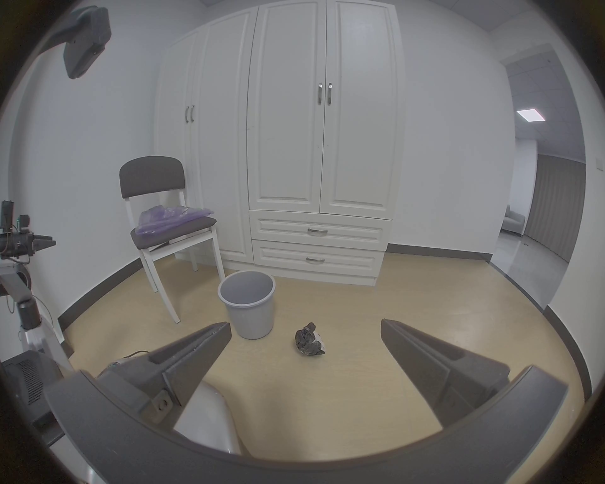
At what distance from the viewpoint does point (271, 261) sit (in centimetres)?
102.7

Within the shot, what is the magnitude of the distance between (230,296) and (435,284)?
134.2cm

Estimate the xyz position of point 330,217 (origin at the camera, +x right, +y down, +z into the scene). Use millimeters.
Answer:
(149, -134, 849)

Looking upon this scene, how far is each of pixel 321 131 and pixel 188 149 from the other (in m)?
0.810

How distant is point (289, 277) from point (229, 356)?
605mm

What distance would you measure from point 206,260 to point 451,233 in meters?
2.218

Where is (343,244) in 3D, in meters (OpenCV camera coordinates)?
(0.235, 0.011, 0.896)

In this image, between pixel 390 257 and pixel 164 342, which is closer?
pixel 164 342

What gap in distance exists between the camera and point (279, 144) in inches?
29.19

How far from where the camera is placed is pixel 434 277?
1068 millimetres

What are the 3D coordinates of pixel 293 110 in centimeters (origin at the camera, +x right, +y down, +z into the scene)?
(-4.3, -64.5, 66.2)

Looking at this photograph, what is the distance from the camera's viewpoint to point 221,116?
707 mm

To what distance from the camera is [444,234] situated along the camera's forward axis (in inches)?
50.74

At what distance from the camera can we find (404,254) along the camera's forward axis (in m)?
1.444

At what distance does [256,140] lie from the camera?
745 mm

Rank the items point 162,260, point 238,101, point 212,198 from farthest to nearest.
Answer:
point 162,260, point 212,198, point 238,101

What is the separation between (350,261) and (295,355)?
0.587 metres

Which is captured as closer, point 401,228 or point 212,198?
point 212,198

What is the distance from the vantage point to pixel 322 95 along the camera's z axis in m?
0.610

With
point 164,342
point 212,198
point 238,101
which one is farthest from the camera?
point 212,198

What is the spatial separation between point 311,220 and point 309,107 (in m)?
0.574

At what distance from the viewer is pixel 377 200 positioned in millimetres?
776
